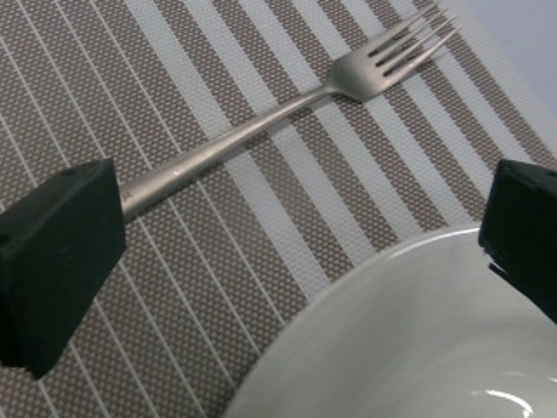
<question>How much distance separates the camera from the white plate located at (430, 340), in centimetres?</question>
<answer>approx. 11.8 cm</answer>
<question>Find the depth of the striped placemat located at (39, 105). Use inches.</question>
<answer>approx. 5.5 in</answer>
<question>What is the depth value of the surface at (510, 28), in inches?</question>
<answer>approx. 7.5 in</answer>
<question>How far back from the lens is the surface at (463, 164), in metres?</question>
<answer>approx. 0.165 m</answer>
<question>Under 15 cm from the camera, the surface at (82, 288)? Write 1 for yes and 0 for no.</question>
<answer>1</answer>
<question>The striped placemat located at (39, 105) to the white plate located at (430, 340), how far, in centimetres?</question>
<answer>approx. 16.0 cm</answer>
